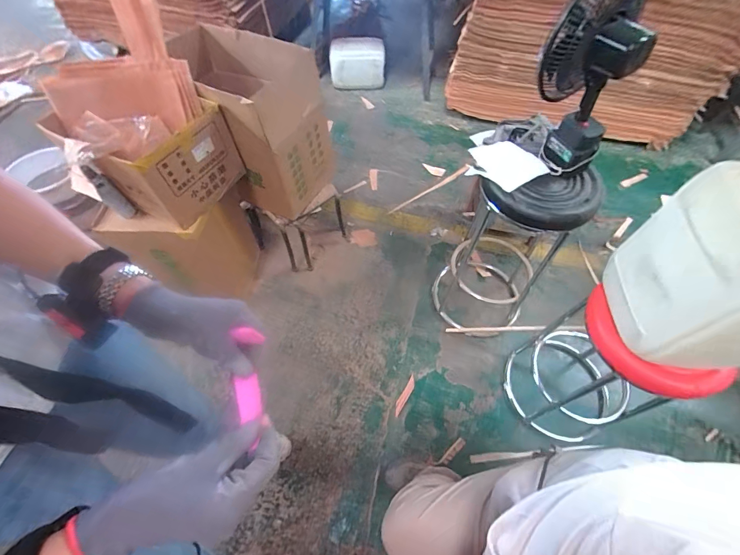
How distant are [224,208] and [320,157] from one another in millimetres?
422

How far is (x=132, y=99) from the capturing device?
1.03 metres

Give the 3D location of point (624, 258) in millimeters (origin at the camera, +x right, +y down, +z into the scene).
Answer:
(579, -44, 777)

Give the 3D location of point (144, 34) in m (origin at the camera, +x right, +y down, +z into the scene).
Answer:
(-0.625, -0.675, 0.947)

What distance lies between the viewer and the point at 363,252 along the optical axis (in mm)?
1724

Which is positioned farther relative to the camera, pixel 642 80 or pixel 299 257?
pixel 642 80

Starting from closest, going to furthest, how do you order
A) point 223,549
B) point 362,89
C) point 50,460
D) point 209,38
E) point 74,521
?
point 74,521 → point 50,460 → point 223,549 → point 209,38 → point 362,89

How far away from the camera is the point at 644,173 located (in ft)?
6.59

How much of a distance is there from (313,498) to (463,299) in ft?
3.28

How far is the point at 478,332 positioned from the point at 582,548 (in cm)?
115.5

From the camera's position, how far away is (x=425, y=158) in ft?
7.08

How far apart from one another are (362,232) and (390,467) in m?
1.09

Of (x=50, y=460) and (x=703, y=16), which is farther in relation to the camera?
(x=703, y=16)

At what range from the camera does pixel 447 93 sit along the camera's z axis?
2.27 metres

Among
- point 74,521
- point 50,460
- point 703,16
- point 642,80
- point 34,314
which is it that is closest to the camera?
point 74,521

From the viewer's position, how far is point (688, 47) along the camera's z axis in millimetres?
1561

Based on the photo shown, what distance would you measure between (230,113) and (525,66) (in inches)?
64.57

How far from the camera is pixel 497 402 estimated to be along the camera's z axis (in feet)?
4.36

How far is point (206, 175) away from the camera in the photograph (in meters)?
1.06

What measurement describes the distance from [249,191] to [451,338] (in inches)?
40.45

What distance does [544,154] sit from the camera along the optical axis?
961mm

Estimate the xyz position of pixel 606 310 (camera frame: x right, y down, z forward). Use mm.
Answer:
(591, 82, 855)

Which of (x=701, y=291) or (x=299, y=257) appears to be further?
(x=299, y=257)
